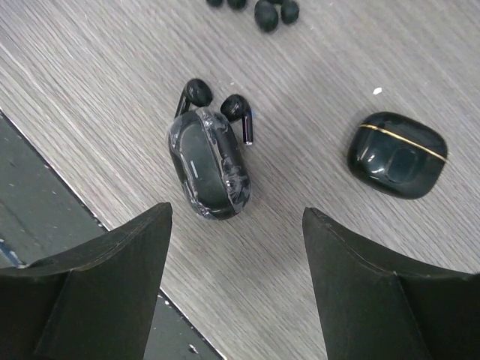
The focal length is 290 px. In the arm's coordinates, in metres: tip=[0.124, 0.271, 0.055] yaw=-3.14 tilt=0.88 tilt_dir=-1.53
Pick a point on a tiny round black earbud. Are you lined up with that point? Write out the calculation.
Tiny round black earbud: at (235, 108)
Where the gripper would land, going straight down: (237, 211)
Gap right in the picture ≈ -0.003 m
Gap up in the picture ≈ 0.061 m
Picture right, in the arm's axes = (cos(yaw), sin(yaw)) = (cos(-3.14), sin(-3.14)) = (-1.000, -0.002)
Picture up, in the arm's axes = (-sin(yaw), cos(yaw)) = (0.002, -1.000)
Move = gap right * picture right + gap up * picture up = -0.003 * (-1.000, -0.002) + 0.061 * (0.002, -1.000) = (0.003, -0.061) m
Goal = tip + move = (0.124, 0.271) + (0.003, -0.061) = (0.127, 0.210) m
Length of the move = sqrt(0.003^2 + (-0.061)^2) = 0.061 m
Lined up (within 0.02 m)? 0.061 >= 0.02, so no
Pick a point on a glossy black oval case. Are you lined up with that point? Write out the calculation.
Glossy black oval case: at (397, 155)
Where the gripper would land, going straight down: (237, 211)
Gap right in the picture ≈ 0.088 m
Gap up in the picture ≈ 0.032 m
Picture right, in the arm's axes = (cos(yaw), sin(yaw)) = (cos(-3.14), sin(-3.14)) = (-1.000, -0.002)
Picture up, in the arm's axes = (-sin(yaw), cos(yaw)) = (0.002, -1.000)
Move = gap right * picture right + gap up * picture up = 0.088 * (-1.000, -0.002) + 0.032 * (0.002, -1.000) = (-0.088, -0.032) m
Goal = tip + move = (0.124, 0.271) + (-0.088, -0.032) = (0.036, 0.239) m
Length of the move = sqrt((-0.088)^2 + (-0.032)^2) = 0.094 m
Lined up (within 0.02 m)? 0.094 >= 0.02, so no
